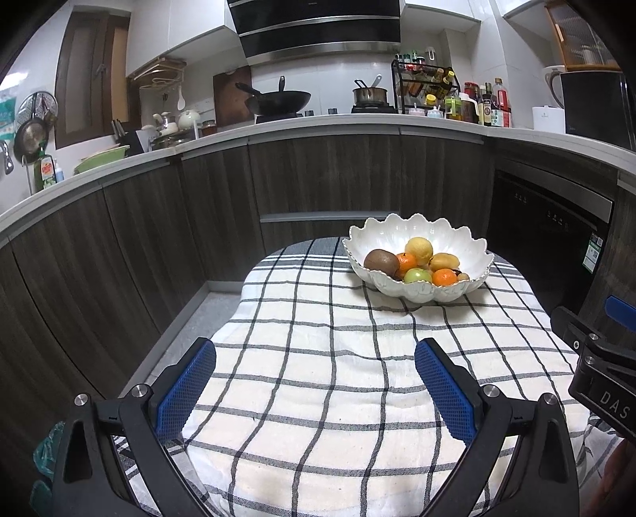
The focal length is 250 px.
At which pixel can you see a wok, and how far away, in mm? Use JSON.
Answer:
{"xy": [278, 100], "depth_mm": 897}

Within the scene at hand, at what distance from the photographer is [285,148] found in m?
0.86

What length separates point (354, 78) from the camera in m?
1.09

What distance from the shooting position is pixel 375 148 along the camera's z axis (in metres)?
0.81

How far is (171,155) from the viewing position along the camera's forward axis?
869 mm

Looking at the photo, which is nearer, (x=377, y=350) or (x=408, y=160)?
(x=377, y=350)

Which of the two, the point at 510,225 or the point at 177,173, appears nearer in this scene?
the point at 510,225

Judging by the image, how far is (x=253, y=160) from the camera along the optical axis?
897mm

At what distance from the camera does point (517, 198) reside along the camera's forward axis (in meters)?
0.59

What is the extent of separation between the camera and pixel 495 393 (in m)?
0.06

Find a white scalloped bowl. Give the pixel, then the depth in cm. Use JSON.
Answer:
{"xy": [437, 235], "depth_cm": 49.9}

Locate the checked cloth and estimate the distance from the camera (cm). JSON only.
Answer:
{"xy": [338, 358], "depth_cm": 29.6}

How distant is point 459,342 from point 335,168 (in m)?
0.78

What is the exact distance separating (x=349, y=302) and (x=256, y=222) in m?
0.76

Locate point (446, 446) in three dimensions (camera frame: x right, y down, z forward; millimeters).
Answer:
(130, 174, 169)

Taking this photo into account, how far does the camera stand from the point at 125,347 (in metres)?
0.67

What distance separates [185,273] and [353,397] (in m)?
1.08

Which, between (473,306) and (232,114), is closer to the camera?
(473,306)

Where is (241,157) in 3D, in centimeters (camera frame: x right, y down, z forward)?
(-30.0, -46.1, 89.2)

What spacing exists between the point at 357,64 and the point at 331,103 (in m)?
0.31
